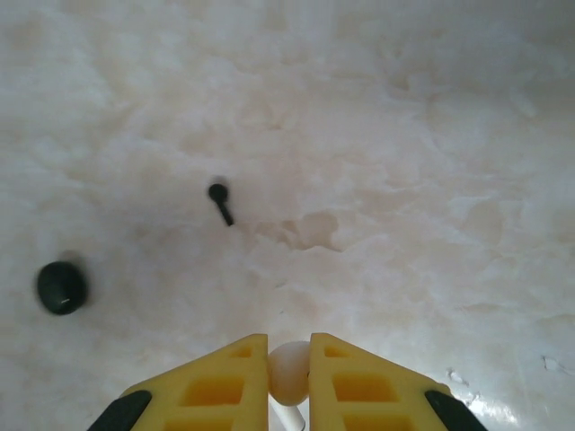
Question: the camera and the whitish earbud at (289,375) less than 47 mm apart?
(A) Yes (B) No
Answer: B

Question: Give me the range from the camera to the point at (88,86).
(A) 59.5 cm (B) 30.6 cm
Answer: B

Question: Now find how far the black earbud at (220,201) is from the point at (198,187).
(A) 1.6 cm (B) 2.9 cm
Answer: B

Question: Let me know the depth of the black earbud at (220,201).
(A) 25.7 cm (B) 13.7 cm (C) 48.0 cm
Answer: A

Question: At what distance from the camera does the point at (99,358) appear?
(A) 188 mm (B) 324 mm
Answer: B

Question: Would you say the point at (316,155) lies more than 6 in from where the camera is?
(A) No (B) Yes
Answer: B

